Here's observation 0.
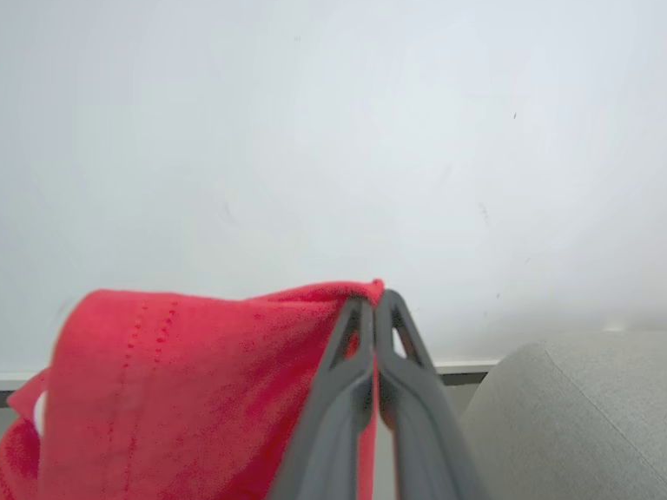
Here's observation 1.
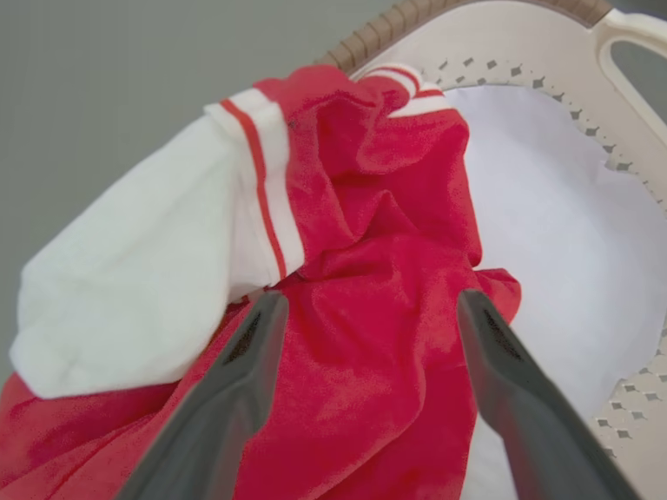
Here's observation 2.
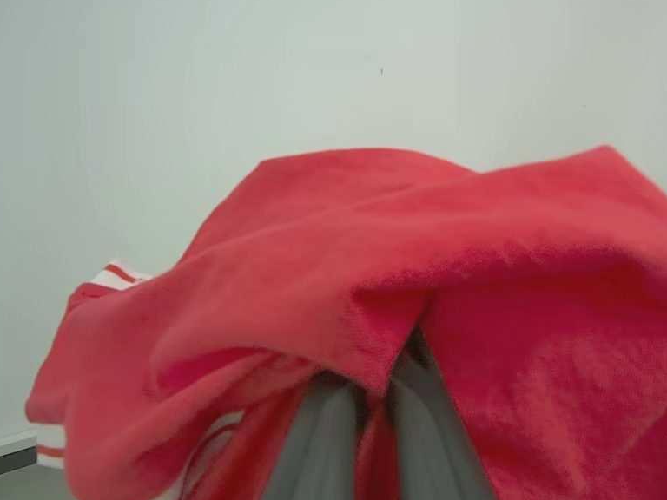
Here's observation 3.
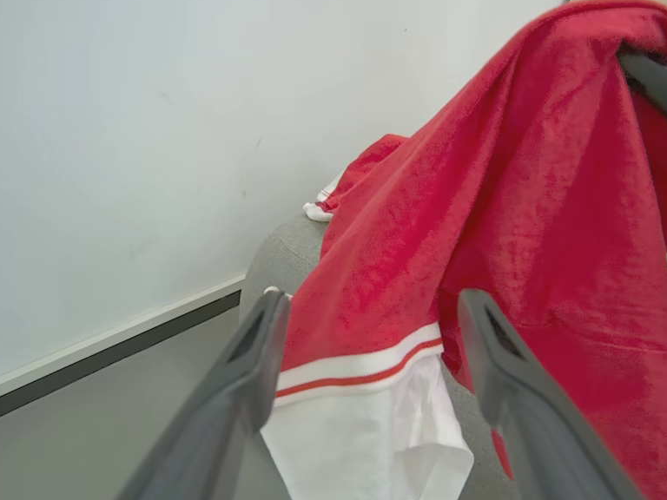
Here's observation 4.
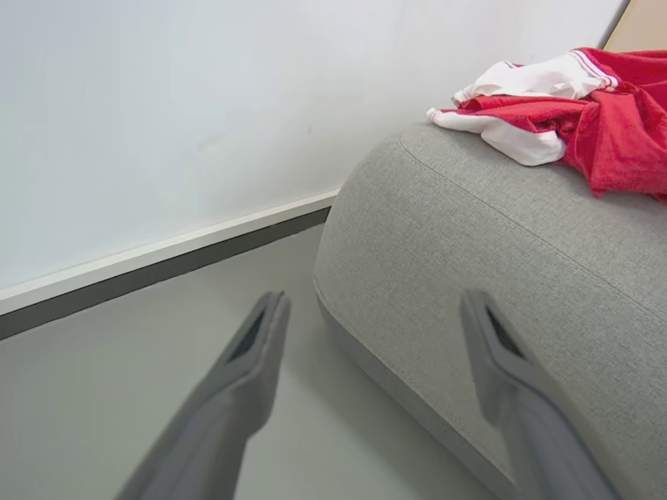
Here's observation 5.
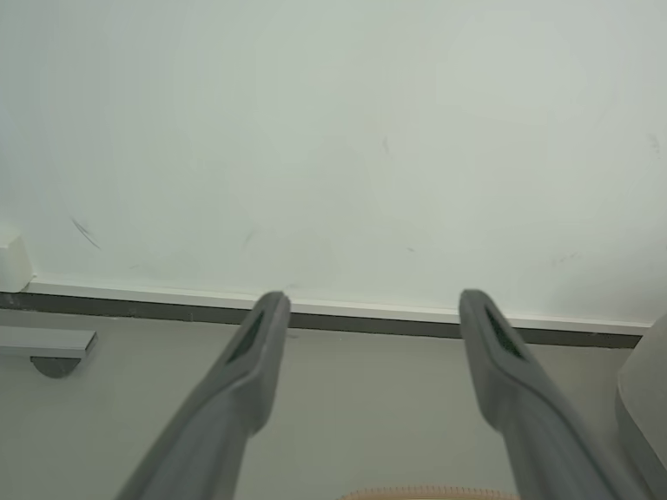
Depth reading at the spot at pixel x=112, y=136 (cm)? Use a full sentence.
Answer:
The distance between the camera and the spot at pixel x=112, y=136 comes out to 64.7 cm.
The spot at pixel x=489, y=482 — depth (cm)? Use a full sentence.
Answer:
The distance from the camera to the spot at pixel x=489, y=482 is 59.0 cm.
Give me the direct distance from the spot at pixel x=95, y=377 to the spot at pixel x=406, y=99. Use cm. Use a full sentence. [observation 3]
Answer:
Going straight from the spot at pixel x=95, y=377 to the spot at pixel x=406, y=99 covers 87.8 cm.
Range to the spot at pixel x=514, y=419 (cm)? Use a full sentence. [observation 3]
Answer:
The depth at the spot at pixel x=514, y=419 is 7.0 cm.
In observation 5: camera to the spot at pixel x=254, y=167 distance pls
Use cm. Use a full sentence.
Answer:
The camera sees the spot at pixel x=254, y=167 at a depth of 67.0 cm.
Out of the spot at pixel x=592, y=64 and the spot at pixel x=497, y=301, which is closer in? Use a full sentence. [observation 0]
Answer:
For the spot at pixel x=592, y=64 versus the spot at pixel x=497, y=301, closer to the camera is the spot at pixel x=592, y=64.
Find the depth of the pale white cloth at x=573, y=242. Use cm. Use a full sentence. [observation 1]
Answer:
As far as I can tell, the pale white cloth at x=573, y=242 is 24.4 cm from the camera.
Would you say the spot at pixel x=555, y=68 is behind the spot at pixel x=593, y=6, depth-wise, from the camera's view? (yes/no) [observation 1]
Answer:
Yes.
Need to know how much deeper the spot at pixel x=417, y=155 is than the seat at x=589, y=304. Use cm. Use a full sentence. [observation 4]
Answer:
Subtracting the depth of the seat at x=589, y=304 from that of the spot at pixel x=417, y=155 gives 10.1 cm.
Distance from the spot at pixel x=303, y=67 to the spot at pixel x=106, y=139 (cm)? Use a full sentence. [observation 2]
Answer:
The spot at pixel x=303, y=67 lies at a distance from the spot at pixel x=106, y=139 of about 27.9 cm.
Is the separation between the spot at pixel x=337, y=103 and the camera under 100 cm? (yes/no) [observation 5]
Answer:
Yes.
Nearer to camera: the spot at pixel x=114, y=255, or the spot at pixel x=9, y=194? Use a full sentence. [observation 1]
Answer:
In the comparison between the spot at pixel x=114, y=255 and the spot at pixel x=9, y=194, the closer to the camera is the spot at pixel x=114, y=255.
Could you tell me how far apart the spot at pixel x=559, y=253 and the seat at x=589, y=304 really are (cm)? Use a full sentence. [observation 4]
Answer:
From the spot at pixel x=559, y=253 to the seat at x=589, y=304 it is 4.8 cm.
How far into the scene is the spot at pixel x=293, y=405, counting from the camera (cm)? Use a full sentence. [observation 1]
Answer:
Measured from the camera, the spot at pixel x=293, y=405 is 17.1 cm away.
